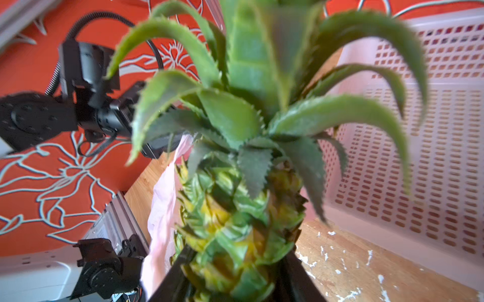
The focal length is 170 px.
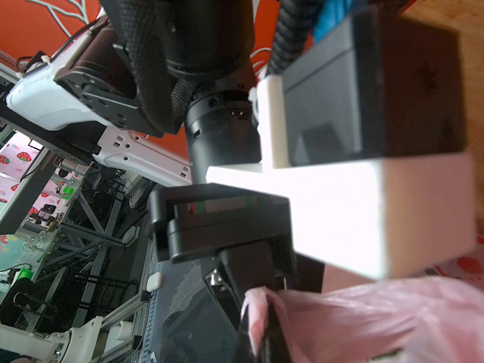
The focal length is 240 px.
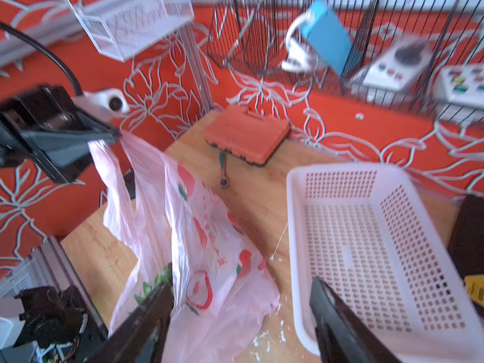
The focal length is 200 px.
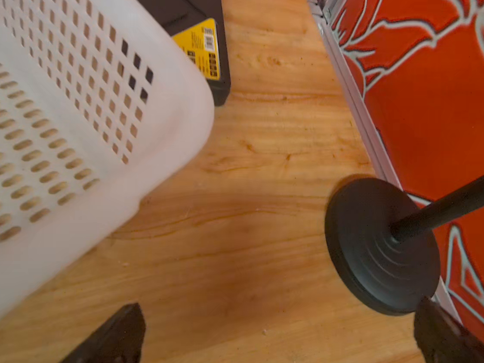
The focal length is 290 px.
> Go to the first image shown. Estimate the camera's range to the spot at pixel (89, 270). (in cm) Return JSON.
{"result_cm": 29.6}
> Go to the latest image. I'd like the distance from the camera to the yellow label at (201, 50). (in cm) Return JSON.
{"result_cm": 26.7}
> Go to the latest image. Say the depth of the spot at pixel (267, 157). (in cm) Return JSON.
{"result_cm": 27.0}
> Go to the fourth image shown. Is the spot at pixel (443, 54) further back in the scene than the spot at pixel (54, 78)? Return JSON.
{"result": true}
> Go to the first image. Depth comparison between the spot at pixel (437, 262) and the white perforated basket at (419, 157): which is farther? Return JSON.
{"result": "white perforated basket at (419, 157)"}
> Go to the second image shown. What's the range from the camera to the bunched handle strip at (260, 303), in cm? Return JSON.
{"result_cm": 8.8}
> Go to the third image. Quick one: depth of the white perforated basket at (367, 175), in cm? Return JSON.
{"result_cm": 49.3}
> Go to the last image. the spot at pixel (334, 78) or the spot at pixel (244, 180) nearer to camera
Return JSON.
{"result": "spot at pixel (244, 180)"}
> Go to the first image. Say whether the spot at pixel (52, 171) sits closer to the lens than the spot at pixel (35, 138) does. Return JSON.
{"result": false}
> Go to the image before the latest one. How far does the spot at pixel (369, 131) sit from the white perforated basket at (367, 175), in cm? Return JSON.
{"result_cm": 13.9}
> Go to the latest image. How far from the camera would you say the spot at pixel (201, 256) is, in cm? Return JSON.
{"result_cm": 21.8}
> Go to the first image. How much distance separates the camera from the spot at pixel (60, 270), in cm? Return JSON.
{"result_cm": 26.6}
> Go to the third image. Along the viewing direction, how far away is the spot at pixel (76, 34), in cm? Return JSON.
{"result_cm": 52.2}
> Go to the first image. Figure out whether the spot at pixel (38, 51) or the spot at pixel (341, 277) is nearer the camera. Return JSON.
{"result": "spot at pixel (341, 277)"}
